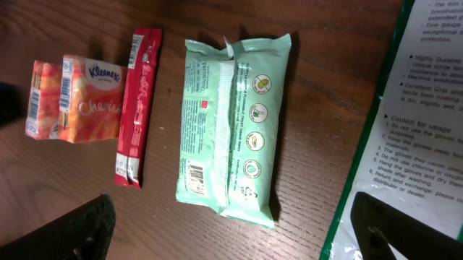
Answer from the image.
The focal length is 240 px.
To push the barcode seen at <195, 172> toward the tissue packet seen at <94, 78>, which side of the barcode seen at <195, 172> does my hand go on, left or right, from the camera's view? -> right
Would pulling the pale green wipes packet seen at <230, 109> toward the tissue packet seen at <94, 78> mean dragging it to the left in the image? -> yes
